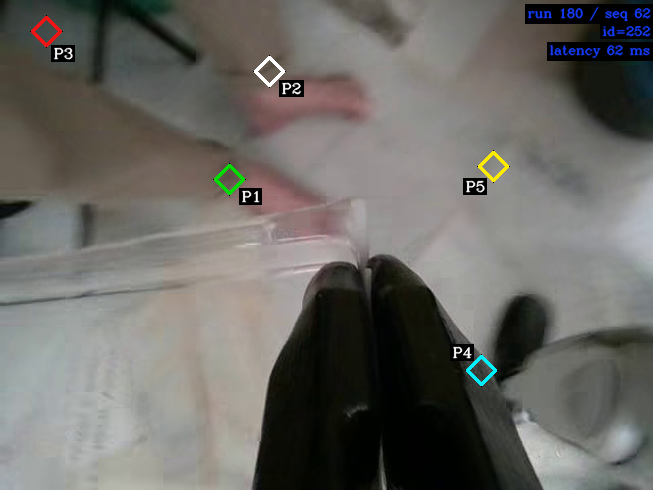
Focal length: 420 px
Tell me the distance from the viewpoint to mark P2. about 20.6 inches
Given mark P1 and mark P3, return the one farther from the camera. mark P3
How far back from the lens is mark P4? about 2.5 inches
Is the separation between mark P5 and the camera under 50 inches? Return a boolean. true
